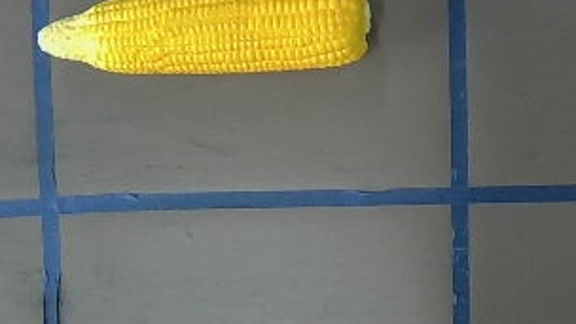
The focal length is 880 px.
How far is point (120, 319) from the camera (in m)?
0.52
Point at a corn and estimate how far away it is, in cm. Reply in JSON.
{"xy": [273, 23], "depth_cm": 46.1}
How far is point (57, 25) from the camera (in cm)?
48.3
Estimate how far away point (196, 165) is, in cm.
51.0
